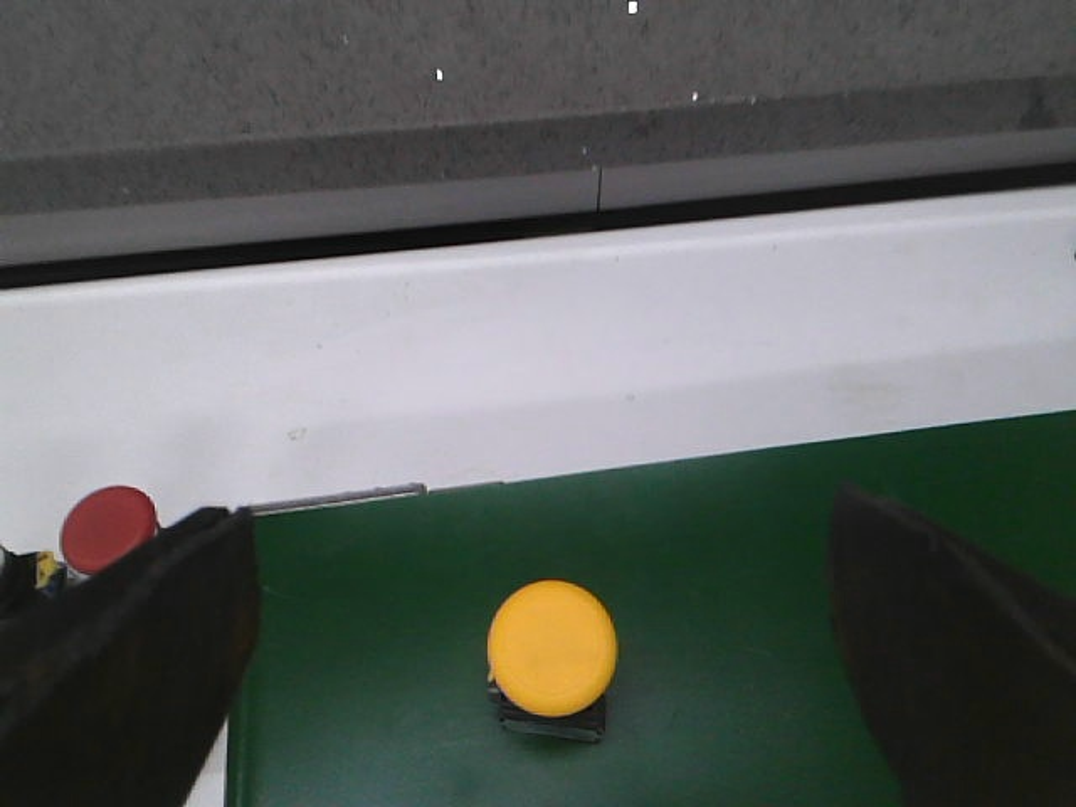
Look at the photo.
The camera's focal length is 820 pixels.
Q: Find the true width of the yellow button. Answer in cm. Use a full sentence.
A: Measured across, the yellow button comes to 4.0 centimetres.
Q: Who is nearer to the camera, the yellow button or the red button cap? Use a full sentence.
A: Checking the yellow button against the red button cap, the one with less depth is the yellow button.
